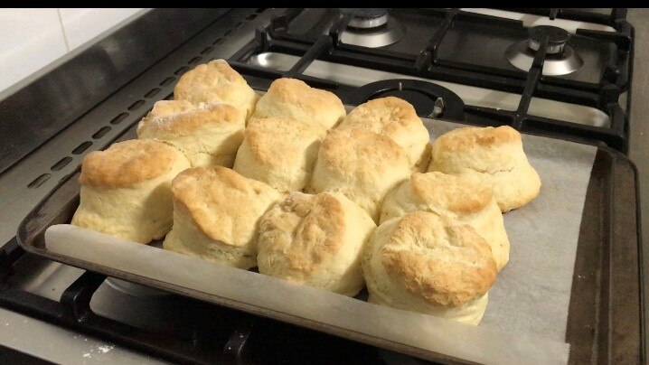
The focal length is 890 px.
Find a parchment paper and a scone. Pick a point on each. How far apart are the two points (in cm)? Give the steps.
Parchment paper: pixel (511, 296), depth ≈ 51.1 cm
Scone: pixel (429, 266), depth ≈ 46.8 cm
Difference across the image ≈ 5.6 cm
Depth difference = 51.1 − 46.8 = 4.3 cm
Total distance = √(difference across the image² + depth difference²) = √(5.6² + 4.3²) = 7.1 cm
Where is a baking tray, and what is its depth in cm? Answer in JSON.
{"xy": [591, 278], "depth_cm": 51.9}
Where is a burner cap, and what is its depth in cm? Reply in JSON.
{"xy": [416, 97], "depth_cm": 66.0}
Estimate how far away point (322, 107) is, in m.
0.591
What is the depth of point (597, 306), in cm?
50.1
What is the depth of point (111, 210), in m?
0.531
